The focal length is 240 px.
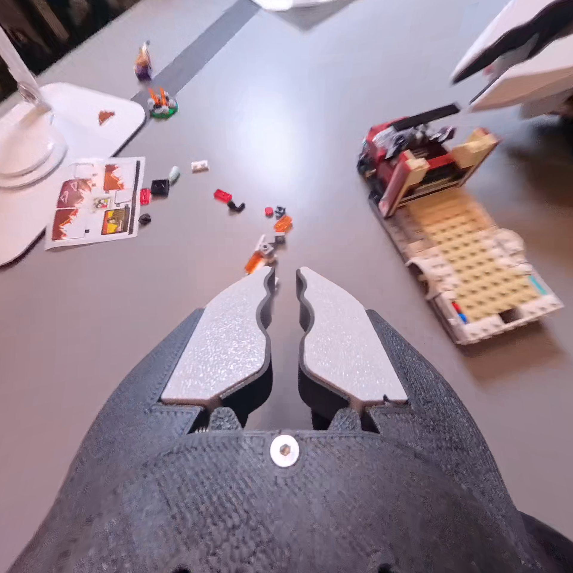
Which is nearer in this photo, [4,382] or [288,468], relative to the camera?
[288,468]

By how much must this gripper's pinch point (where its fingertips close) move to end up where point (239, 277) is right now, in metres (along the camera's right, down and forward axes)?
(-0.038, 0.002, 0.052)

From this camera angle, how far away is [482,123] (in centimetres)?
24.0

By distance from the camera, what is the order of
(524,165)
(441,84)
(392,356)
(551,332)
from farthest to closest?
(441,84) > (524,165) > (551,332) > (392,356)

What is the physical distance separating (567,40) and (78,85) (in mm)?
473

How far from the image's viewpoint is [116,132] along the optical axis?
26.2 centimetres

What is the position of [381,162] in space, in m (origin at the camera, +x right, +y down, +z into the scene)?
(0.073, -0.096, 0.186)

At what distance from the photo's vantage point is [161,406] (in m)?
0.062

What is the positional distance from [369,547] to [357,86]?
0.362m

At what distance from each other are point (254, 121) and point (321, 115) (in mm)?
73

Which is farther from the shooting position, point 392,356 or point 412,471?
point 392,356

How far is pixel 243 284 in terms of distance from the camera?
10.9cm

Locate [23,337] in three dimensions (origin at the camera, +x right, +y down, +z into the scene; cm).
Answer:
(-20.6, 4.0, 18.8)

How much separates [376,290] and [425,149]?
12.0 cm

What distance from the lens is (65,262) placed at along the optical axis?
0.211 m

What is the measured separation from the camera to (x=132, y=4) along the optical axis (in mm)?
1710

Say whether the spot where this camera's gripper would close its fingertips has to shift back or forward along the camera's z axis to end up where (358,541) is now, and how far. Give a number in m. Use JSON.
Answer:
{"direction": "back", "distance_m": 0.105}

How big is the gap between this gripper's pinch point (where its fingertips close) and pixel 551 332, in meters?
0.190

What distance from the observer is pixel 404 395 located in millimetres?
65

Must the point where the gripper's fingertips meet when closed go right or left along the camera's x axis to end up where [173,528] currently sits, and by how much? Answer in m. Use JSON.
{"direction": "left", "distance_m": 0.018}

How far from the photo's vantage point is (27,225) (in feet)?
0.732

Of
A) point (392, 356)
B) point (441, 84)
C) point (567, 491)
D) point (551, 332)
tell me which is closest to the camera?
point (392, 356)

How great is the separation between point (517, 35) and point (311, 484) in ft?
0.904

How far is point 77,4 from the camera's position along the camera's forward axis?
143.3cm

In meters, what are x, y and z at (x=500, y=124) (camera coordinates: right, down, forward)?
(0.212, -0.161, 0.238)

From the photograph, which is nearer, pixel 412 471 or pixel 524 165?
pixel 412 471

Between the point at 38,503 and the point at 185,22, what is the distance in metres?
0.549
